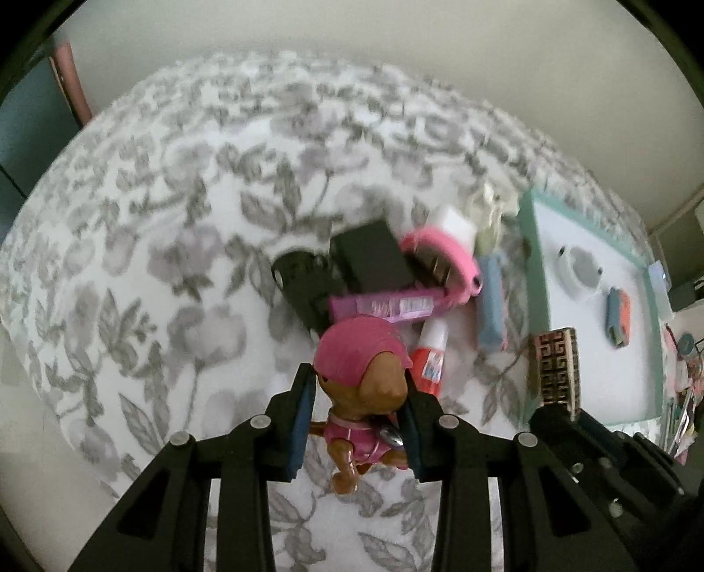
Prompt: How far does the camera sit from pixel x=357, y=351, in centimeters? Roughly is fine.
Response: Around 10 cm.

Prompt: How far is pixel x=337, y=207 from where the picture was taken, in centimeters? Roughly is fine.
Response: It's about 22 cm away.

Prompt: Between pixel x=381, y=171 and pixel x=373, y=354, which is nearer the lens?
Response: Pixel x=373, y=354, I think.

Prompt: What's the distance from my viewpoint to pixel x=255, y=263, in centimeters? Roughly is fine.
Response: That's 20 cm.

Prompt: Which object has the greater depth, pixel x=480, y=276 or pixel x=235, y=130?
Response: Pixel x=235, y=130, it's more distant.

